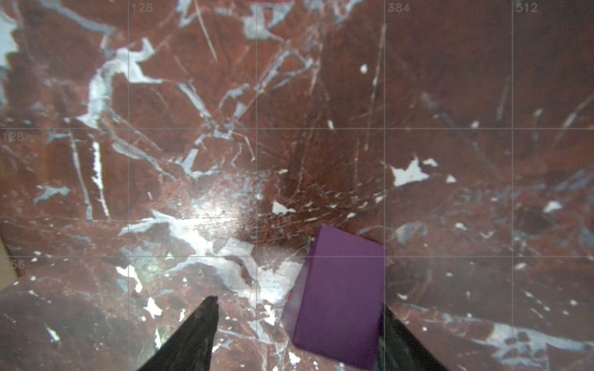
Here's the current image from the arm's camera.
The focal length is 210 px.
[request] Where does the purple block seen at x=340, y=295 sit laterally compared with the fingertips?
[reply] right: 0.8 inches
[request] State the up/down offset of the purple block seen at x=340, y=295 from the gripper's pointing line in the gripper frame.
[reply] up: 0.8 inches
